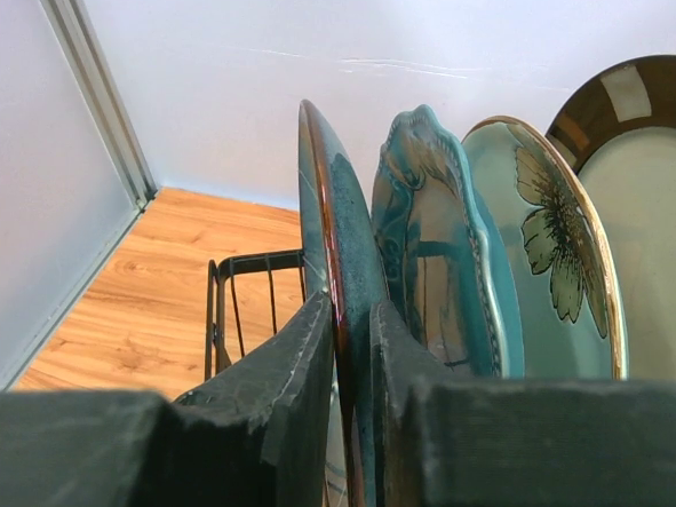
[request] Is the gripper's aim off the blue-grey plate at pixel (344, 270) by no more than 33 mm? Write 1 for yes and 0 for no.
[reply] 1
